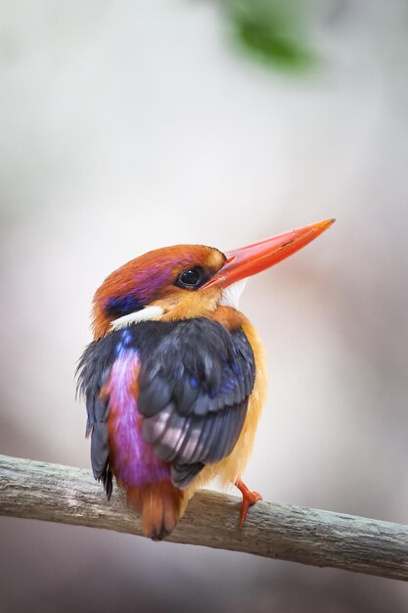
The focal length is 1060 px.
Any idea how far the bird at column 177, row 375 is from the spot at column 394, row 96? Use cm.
16.7
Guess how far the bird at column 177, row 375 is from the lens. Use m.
0.292
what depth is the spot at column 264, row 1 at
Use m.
0.197
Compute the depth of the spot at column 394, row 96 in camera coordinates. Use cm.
40.1
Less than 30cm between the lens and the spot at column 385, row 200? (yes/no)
no
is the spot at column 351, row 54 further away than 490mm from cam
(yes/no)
no
